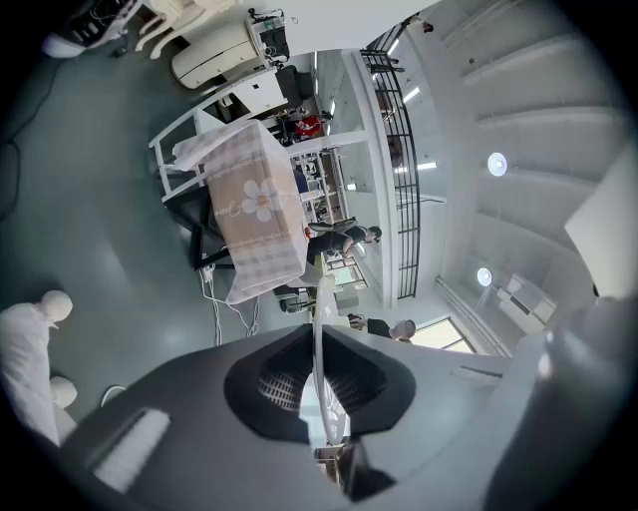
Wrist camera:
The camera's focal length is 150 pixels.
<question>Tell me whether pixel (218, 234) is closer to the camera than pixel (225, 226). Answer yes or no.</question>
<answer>no</answer>
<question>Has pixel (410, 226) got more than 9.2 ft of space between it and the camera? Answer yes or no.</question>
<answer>yes</answer>
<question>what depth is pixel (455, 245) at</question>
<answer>~13.4 ft</answer>
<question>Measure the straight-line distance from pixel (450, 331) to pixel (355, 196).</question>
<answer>~17.8 ft</answer>
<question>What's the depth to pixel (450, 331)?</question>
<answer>~11.7 ft</answer>
